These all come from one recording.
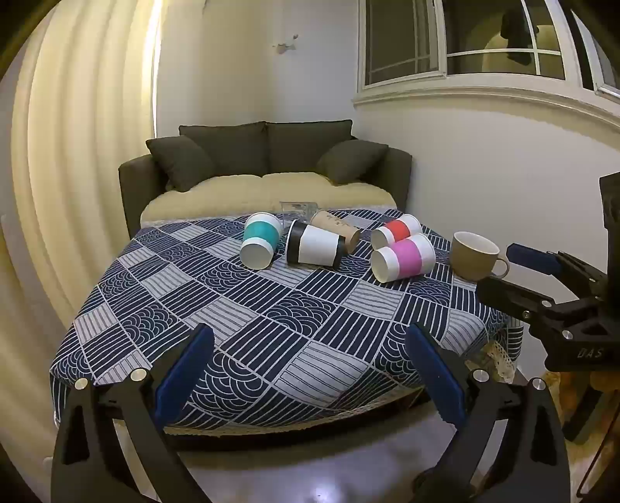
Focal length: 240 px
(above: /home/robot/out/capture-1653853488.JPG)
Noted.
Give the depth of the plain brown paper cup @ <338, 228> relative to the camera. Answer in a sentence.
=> The camera sees the plain brown paper cup @ <338, 228> at a depth of 437 millimetres.
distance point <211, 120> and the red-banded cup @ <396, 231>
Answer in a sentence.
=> The distance of point <211, 120> from the red-banded cup @ <396, 231> is about 1400 millimetres.
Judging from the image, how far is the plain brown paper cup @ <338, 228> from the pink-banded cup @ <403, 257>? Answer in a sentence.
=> The straight-line distance between the plain brown paper cup @ <338, 228> and the pink-banded cup @ <403, 257> is 138 millimetres.
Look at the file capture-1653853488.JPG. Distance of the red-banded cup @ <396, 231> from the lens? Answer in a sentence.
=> Along the camera's viewing axis, the red-banded cup @ <396, 231> is 433 millimetres out.
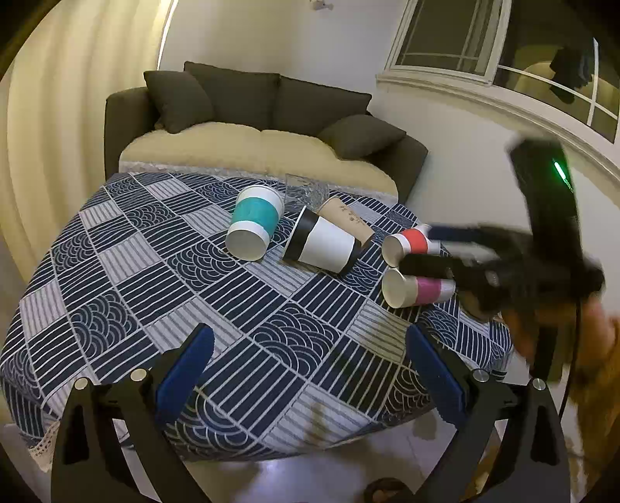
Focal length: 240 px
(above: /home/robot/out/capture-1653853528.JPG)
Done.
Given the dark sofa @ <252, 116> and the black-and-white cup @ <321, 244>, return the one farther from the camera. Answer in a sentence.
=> Of the dark sofa @ <252, 116> and the black-and-white cup @ <321, 244>, the one sitting further away is the dark sofa.
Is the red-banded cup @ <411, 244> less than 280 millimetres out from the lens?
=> No.
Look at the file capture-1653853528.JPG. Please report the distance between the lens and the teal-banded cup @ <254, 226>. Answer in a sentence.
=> The camera sees the teal-banded cup @ <254, 226> at a depth of 279 millimetres.
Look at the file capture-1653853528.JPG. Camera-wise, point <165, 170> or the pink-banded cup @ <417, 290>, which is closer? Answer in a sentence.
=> In the comparison between point <165, 170> and the pink-banded cup @ <417, 290>, the closer to the camera is the pink-banded cup @ <417, 290>.
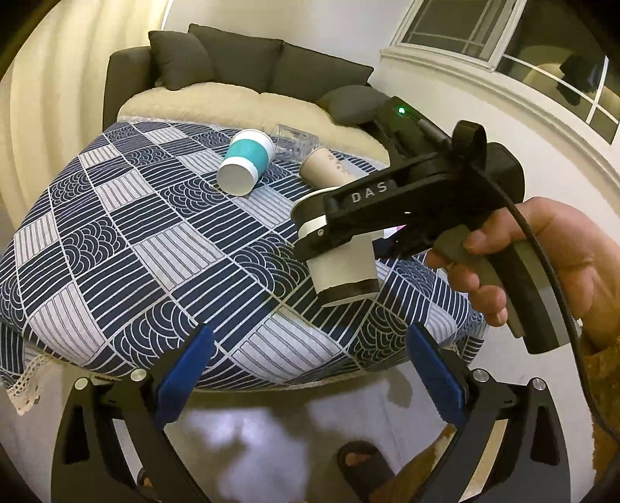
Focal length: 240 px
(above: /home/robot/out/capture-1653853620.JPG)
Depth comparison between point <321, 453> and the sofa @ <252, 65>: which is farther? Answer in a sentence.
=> Of point <321, 453> and the sofa @ <252, 65>, the more distant from the viewpoint is the sofa @ <252, 65>.
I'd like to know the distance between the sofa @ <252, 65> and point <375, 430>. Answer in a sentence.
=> Point <375, 430> lies at a distance from the sofa @ <252, 65> of about 1587 millimetres.
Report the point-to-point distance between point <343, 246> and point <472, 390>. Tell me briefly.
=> The estimated distance from point <472, 390> to point <343, 246> is 132 millimetres.
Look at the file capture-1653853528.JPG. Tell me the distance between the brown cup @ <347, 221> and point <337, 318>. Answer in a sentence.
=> The straight-line distance between the brown cup @ <347, 221> and point <337, 318> is 155 millimetres.
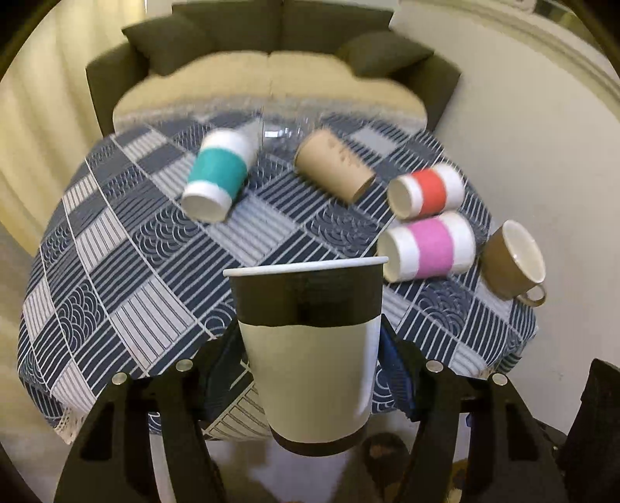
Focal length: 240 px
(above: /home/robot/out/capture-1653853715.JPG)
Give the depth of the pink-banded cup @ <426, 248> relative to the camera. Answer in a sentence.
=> The pink-banded cup @ <426, 248> appears at a camera distance of 209 millimetres.
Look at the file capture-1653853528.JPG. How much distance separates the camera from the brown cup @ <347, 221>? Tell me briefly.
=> The brown cup @ <347, 221> sits 356 millimetres from the camera.
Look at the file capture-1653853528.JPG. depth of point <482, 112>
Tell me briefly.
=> The distance from the camera to point <482, 112> is 596 millimetres.
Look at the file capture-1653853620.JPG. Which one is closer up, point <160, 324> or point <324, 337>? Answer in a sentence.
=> Of point <324, 337> and point <160, 324>, the one nearer the lens is point <160, 324>.
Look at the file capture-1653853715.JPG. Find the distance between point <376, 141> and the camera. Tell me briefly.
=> Point <376, 141> appears at a camera distance of 396 millimetres.
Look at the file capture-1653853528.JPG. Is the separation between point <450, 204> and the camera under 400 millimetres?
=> No.
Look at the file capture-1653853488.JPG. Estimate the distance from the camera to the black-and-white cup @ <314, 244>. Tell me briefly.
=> The black-and-white cup @ <314, 244> sits 383 millimetres from the camera.
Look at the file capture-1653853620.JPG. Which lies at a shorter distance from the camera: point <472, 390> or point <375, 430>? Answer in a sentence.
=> Comparing point <472, 390> and point <375, 430>, the smaller distance from the camera belongs to point <472, 390>.
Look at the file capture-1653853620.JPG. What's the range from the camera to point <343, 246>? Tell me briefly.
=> The distance from the camera to point <343, 246> is 176 millimetres.
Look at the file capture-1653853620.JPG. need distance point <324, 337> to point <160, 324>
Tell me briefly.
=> Point <324, 337> and point <160, 324> sit about 146 millimetres from each other.
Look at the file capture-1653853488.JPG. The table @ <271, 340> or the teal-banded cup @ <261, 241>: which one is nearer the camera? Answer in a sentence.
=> Between the table @ <271, 340> and the teal-banded cup @ <261, 241>, the one closer to the camera is the table.
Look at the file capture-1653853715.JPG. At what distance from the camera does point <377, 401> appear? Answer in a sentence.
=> From where the picture was taken, point <377, 401> is about 181 millimetres away.
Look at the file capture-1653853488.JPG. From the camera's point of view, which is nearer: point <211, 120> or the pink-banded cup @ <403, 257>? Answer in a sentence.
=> Point <211, 120> and the pink-banded cup @ <403, 257> differ in depth, and the closer of them is the pink-banded cup @ <403, 257>.
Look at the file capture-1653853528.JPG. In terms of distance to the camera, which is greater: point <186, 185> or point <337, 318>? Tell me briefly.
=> For point <186, 185> versus point <337, 318>, the deeper object is point <186, 185>.
